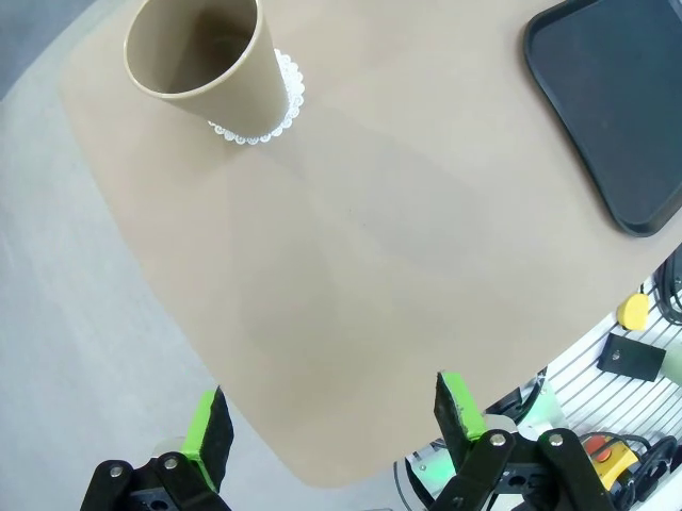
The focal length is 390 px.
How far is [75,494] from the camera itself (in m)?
1.297

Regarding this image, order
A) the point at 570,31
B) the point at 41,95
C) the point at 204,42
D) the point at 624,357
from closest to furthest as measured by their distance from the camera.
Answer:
the point at 204,42 → the point at 570,31 → the point at 624,357 → the point at 41,95

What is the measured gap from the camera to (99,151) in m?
0.329

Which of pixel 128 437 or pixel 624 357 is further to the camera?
pixel 128 437

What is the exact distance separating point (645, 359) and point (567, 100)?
1.492 ft

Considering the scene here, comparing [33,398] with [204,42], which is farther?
[33,398]

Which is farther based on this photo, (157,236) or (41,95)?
(41,95)

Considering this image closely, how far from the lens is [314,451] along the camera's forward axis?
1.165ft

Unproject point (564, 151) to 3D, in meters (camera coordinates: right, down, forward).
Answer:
(0.227, -0.111, 0.325)

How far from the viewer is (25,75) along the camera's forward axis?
44.41 inches

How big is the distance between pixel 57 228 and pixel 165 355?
633mm

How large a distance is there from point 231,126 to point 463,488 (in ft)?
0.878

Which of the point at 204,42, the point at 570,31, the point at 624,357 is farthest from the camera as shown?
the point at 624,357

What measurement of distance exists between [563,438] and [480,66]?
0.338m

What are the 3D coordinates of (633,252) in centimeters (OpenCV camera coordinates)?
(32.4, -1.2, 33.1)

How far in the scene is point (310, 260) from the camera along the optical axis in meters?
0.336

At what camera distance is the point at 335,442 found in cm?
35.4

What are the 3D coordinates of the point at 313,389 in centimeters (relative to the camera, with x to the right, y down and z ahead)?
(-1.9, 11.7, 34.8)

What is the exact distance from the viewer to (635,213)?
0.324m

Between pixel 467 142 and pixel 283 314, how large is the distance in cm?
22.8

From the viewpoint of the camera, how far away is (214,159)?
32.8cm

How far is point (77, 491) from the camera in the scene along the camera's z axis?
129.5 centimetres

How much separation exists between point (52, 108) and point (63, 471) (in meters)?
1.576
